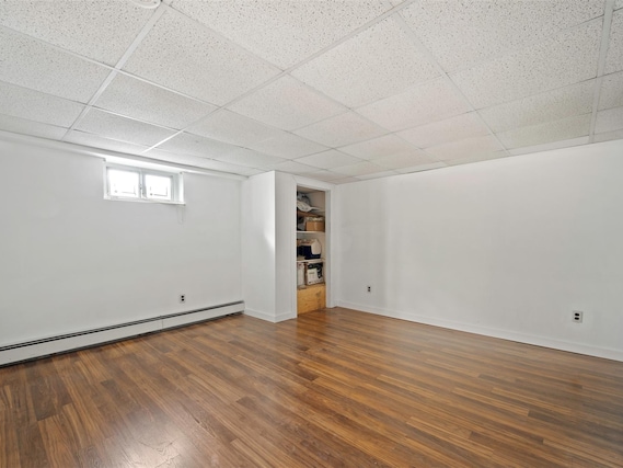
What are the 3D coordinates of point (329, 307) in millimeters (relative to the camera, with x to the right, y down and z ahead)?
(319, 1386, 5285)

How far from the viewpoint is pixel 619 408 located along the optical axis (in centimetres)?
221

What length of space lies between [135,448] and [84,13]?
2.38 m

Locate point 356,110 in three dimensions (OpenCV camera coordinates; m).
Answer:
(0.36, -1.00, 2.27)

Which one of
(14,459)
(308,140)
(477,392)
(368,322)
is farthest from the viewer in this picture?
(368,322)

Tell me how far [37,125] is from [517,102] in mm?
4142

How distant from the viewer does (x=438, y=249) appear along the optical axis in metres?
4.25

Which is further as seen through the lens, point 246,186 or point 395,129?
point 246,186

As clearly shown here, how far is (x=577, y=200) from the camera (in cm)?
328

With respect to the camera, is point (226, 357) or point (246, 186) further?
point (246, 186)

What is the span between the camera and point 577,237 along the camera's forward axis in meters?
3.28

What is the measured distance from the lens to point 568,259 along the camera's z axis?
3324mm

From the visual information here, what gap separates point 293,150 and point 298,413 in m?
2.64

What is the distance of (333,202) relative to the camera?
5.37 metres

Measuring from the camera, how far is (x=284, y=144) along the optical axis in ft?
10.1

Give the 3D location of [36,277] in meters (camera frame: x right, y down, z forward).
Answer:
(-2.96, 0.47, 2.87)

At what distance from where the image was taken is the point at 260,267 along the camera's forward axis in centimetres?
452

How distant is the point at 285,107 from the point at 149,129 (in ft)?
4.67

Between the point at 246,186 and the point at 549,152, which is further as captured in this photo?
the point at 246,186

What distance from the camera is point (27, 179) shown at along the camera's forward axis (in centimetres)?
284

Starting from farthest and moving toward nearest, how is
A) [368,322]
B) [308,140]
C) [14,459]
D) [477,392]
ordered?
1. [368,322]
2. [308,140]
3. [477,392]
4. [14,459]

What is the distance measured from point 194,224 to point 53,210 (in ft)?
5.39

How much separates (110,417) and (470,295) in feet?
13.7
